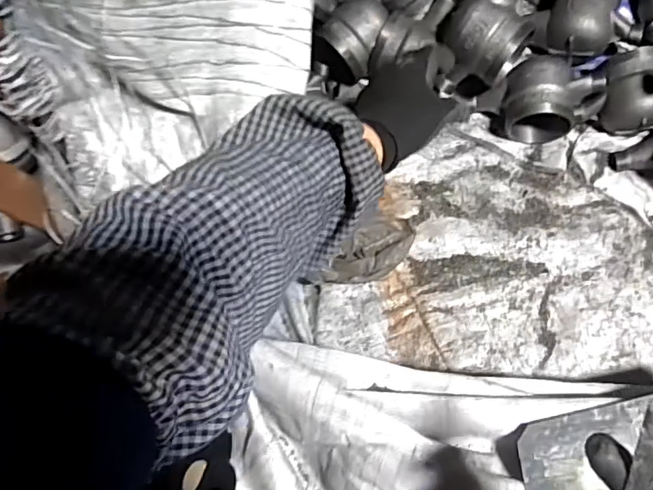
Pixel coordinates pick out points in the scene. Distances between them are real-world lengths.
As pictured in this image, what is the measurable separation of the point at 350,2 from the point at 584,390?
0.505 m

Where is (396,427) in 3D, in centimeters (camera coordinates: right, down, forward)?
(6.1, 15.8, 43.6)

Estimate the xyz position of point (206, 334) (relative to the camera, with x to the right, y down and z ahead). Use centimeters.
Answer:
(-5.4, 4.1, 23.8)

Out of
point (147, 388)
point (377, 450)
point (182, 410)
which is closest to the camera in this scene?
point (147, 388)

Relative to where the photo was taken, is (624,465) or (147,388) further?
(624,465)

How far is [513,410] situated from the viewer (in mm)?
450

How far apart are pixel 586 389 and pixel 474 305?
16.3 cm

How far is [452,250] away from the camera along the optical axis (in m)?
0.631

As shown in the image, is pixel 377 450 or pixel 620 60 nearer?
pixel 377 450

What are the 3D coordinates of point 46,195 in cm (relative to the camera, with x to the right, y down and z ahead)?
(-25.0, -4.3, 49.4)

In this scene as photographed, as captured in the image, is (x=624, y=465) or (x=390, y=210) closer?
(x=624, y=465)

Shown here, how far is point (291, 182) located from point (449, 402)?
0.255m

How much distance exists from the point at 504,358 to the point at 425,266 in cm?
14.6

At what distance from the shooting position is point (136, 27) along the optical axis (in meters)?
0.382

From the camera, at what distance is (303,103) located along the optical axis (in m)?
0.362

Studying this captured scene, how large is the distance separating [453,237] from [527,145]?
6.00 inches

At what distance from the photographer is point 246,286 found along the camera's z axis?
300mm

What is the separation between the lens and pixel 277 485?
47.0 cm

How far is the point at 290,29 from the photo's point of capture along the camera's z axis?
1.483ft

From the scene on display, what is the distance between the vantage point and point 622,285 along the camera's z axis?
60.1cm

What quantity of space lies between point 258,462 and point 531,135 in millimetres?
491

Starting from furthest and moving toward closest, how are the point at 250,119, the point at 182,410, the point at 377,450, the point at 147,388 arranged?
1. the point at 377,450
2. the point at 250,119
3. the point at 182,410
4. the point at 147,388

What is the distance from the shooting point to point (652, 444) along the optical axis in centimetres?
24.1
